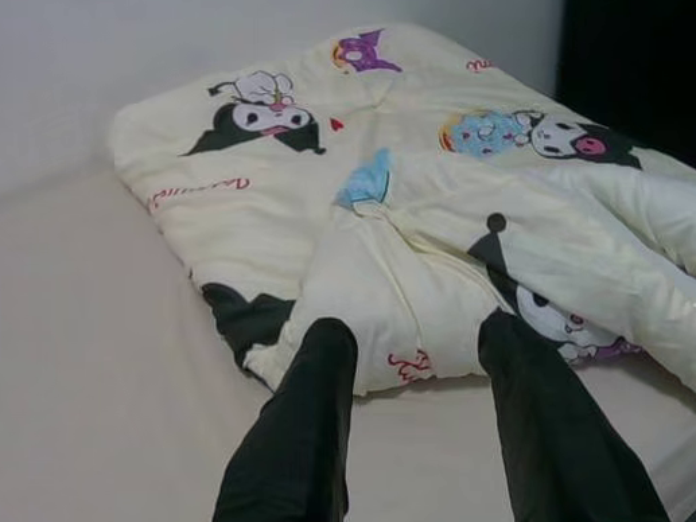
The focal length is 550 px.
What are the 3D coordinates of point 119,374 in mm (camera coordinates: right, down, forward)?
(-239, 119, 592)

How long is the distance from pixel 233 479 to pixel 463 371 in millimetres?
438

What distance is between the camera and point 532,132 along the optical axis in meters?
0.74

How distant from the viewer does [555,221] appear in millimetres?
467

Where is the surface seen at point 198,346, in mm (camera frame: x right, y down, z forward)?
(-159, 92, 602)

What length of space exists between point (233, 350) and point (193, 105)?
0.46 meters

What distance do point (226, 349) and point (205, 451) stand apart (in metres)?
0.11

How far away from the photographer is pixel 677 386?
0.49 metres

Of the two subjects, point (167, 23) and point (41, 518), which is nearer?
point (41, 518)

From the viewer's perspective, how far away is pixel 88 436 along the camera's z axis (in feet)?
1.78

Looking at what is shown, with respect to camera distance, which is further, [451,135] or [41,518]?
[451,135]

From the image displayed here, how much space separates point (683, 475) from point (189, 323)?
0.51 meters

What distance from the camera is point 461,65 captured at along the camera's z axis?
906 mm

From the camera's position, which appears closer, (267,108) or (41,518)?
(41,518)

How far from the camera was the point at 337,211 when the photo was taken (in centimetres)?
57.6

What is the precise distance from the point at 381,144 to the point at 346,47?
0.28 metres

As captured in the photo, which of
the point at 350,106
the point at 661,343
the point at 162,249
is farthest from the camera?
the point at 350,106

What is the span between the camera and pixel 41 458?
53.4 centimetres

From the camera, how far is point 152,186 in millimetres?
765

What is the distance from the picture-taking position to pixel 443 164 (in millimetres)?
539

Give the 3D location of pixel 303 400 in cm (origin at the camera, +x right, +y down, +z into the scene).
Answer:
(-0.6, 2.0, 7.9)

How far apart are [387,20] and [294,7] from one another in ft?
0.63

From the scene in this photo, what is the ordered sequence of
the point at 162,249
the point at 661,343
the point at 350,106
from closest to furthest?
the point at 661,343
the point at 162,249
the point at 350,106
